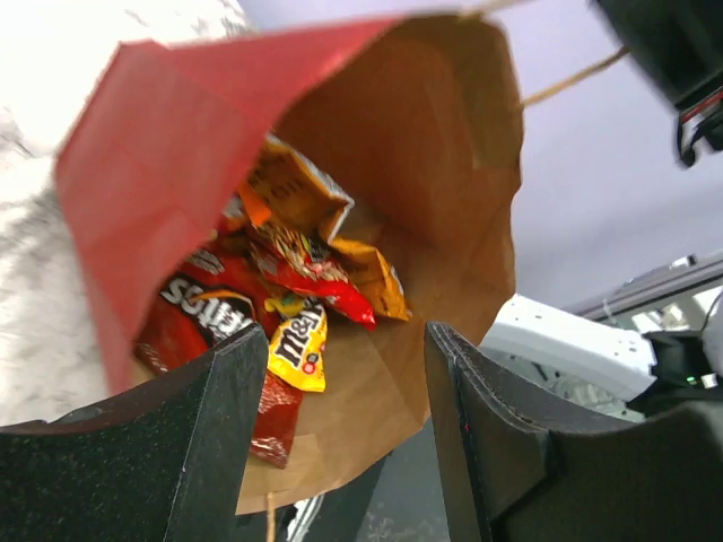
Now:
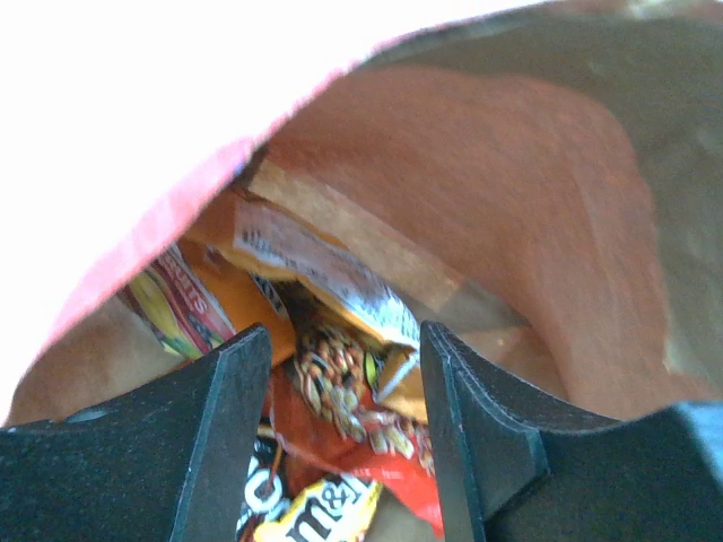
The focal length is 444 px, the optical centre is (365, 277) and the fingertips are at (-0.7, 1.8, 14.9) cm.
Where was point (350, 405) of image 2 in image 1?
[300, 263]
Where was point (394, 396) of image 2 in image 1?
[337, 239]
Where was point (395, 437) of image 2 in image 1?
[333, 272]
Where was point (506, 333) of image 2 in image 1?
[374, 228]
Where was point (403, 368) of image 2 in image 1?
[339, 219]
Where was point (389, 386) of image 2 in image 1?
[333, 233]
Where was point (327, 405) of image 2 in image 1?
[288, 259]
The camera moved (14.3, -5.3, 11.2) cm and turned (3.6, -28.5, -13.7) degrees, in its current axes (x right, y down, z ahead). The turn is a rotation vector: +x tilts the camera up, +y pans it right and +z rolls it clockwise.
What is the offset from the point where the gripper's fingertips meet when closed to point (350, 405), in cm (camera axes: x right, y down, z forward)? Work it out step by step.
Same point in image 1: (300, 263)
Lens distortion: small
Without the rotation = (300, 263) rotated by (-3.6, 28.5, 13.7) degrees = (528, 303)
Parallax in x = 528 − 350 = 178 px
Pixels from centre = 528 − 365 = 163 px
Depth = (focal length × move right − pixels from centre × move ahead) / parallax = (444 × 14.3 − 163 × 11.2) / 178 = (6349.2 − 1825.6) / 178 = 4523.6 / 178 = 25.4 cm
Right of the camera = (x − centre x) × depth / focal length = (350 − 365) × 25.4 / 444 = -0.9 cm
Down from the camera = (y − centre y) × depth / focal length = (405 − 277) × 25.4 / 444 = 7.3 cm
Offset = (right, down, depth) − fingertips = (-0.9, 7.3, 25.4) − (-0.7, 1.8, 14.9) = (-0.2, 5.5, 10.5) cm
Between the fingers? no
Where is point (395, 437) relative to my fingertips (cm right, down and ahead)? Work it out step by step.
Same point in image 1: (333, 272)
Lens distortion: small
Without the rotation = (333, 272) rotated by (-3.6, 28.5, 13.7) degrees = (563, 322)
Parallax in x = 563 − 395 = 168 px
Pixels from centre = 563 − 365 = 198 px
Depth = (focal length × move right − pixels from centre × move ahead) / parallax = (444 × 14.3 − 198 × 11.2) / 168 = (6349.2 − 2217.6) / 168 = 4131.6 / 168 = 24.6 cm
Right of the camera = (x − centre x) × depth / focal length = (395 − 365) × 24.6 / 444 = 1.7 cm
Down from the camera = (y − centre y) × depth / focal length = (437 − 277) × 24.6 / 444 = 8.9 cm
Offset = (right, down, depth) − fingertips = (1.7, 8.9, 24.6) − (-0.7, 1.8, 14.9) = (2.4, 7.1, 9.7) cm
Between the fingers? no
